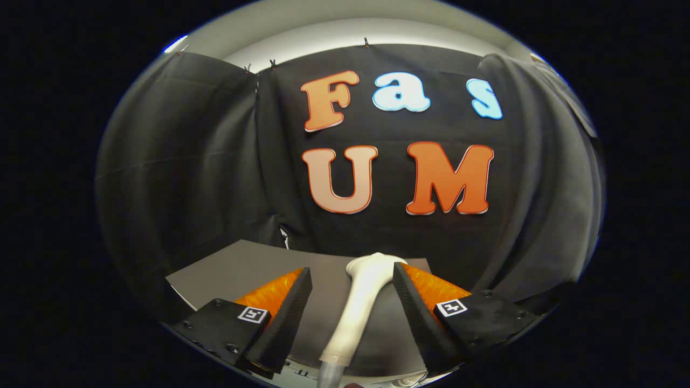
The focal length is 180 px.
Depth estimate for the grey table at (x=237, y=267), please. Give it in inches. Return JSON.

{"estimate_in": 12.7}

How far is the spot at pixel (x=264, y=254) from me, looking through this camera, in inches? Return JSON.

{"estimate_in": 15.7}

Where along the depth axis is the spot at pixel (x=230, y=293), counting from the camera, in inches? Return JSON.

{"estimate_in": 9.0}

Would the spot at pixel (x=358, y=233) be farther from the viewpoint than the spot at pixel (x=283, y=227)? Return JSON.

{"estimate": false}

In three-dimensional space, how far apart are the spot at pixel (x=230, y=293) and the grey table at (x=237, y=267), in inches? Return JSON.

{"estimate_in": 4.2}

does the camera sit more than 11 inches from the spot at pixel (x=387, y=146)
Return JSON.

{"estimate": true}

